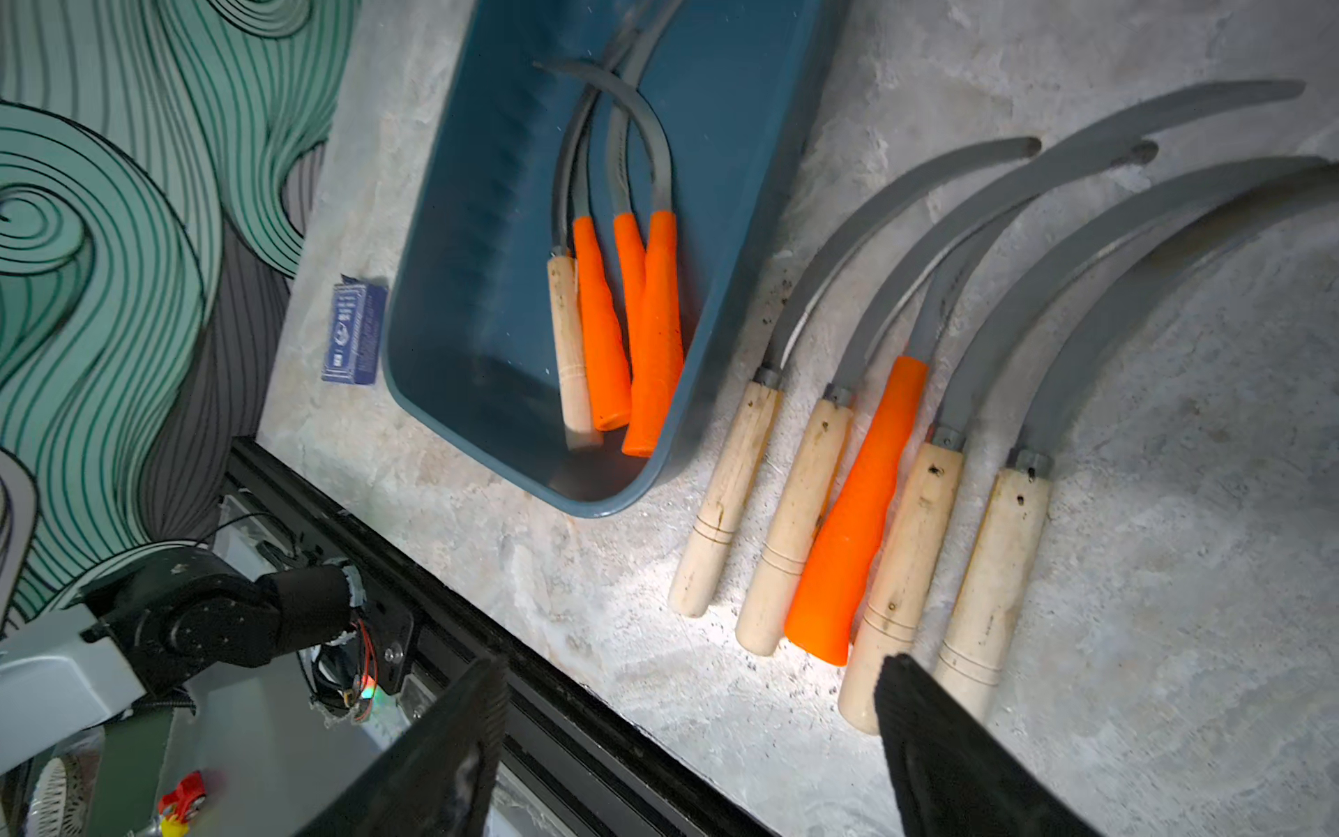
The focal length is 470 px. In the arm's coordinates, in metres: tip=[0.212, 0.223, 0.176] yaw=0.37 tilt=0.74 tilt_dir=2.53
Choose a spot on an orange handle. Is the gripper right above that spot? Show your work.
Orange handle: at (856, 523)
Going straight down, the gripper lands at: (825, 567)
Gap right in the picture ≈ 0.014 m
Gap up in the picture ≈ 0.020 m
Picture right, in the arm's axes = (cos(yaw), sin(yaw)) = (cos(0.37), sin(0.37)) = (0.932, 0.362)
Picture up, in the arm's axes = (-sin(yaw), cos(yaw)) = (-0.362, 0.932)
Move = gap right × picture right + gap up × picture up = 0.014 × (0.932, 0.362) + 0.020 × (-0.362, 0.932) = (0.006, 0.024) m
Target = tip + move = (0.212, 0.223) + (0.006, 0.024) = (0.218, 0.247) m
Length of the move = √(0.006² + 0.024²) = 0.025 m
Lined up (within 0.02 m)? 0.025 ≥ 0.02, so no
